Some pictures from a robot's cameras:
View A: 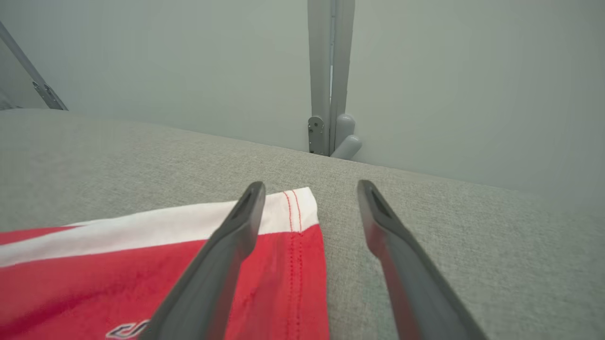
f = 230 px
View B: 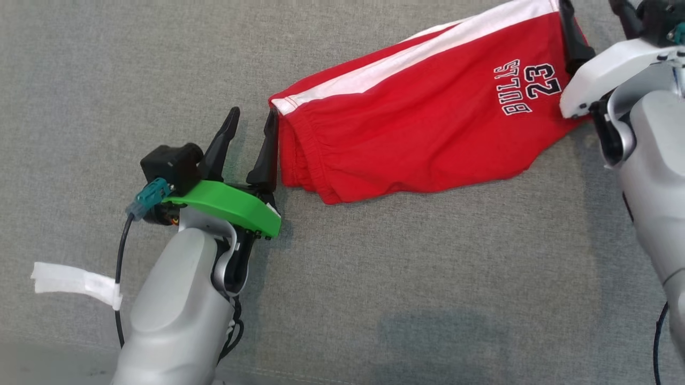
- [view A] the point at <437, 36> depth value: 30.8 cm.
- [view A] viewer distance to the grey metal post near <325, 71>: 39.0 cm.
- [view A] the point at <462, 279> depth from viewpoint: 12.1 cm.
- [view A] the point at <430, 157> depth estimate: 42.8 cm.
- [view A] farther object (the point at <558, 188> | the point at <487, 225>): The point at <558, 188>.
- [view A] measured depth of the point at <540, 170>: 36.6 cm.
